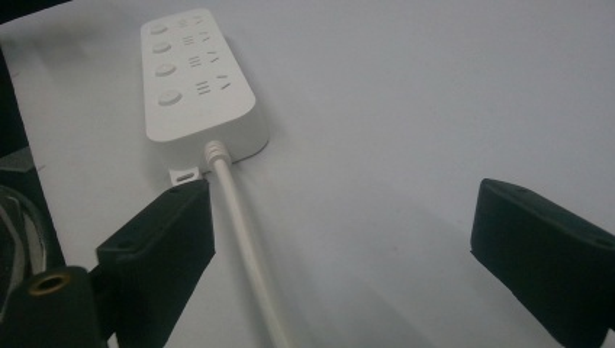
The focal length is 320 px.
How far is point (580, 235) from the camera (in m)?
0.062
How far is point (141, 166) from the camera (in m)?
0.212
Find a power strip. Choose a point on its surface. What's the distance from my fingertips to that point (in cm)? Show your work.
Where the fingertips would meet: pixel (331, 192), depth ≈ 11.2 cm
Power strip: pixel (199, 97), depth ≈ 20.1 cm
Forward = object depth - fingertip depth = 20.1 - 11.2 = 8.9 cm
Right of the fingertips ≈ -7.8 cm
Down from the fingertips ≈ -5.5 cm
Straight-line distance = √(forward² + right² + down²) = √(8.9² + (-7.8)² + (-5.5)²) = 13.0 cm
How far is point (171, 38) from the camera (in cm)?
27.3
